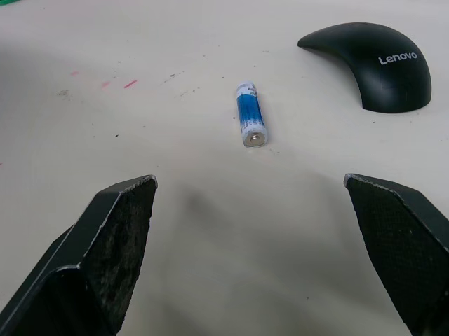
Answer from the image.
1. How wide do my fingers need to spread to hold the battery?
0.5 inches
2. Quick one: depth of the battery?
6.0 inches
